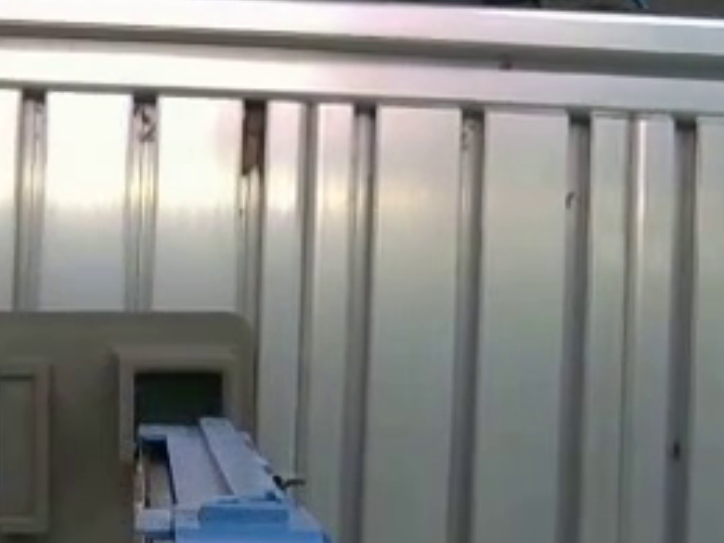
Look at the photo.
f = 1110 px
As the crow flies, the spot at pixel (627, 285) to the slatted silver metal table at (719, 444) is 67 mm.
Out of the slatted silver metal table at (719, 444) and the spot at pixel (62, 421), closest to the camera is the spot at pixel (62, 421).
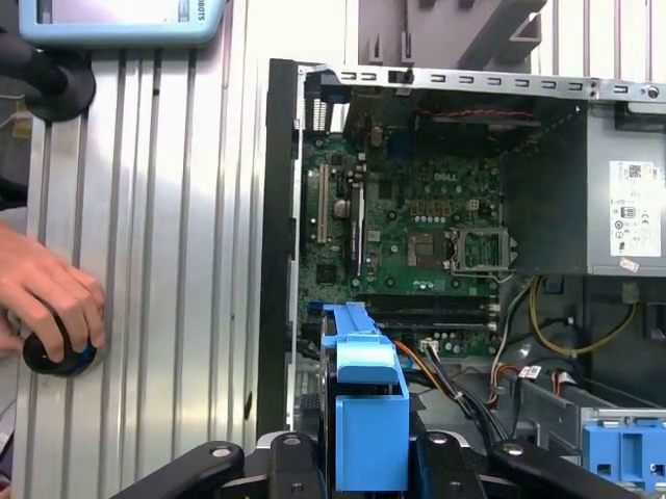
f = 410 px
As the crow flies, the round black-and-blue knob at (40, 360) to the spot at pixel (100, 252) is 126 mm.
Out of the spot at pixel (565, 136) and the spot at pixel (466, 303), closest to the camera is the spot at pixel (565, 136).
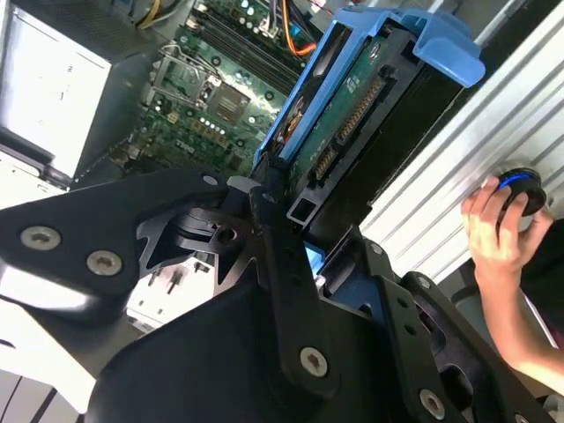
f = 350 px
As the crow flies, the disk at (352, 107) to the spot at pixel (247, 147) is 369 mm.
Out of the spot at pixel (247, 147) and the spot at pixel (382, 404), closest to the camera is the spot at pixel (382, 404).
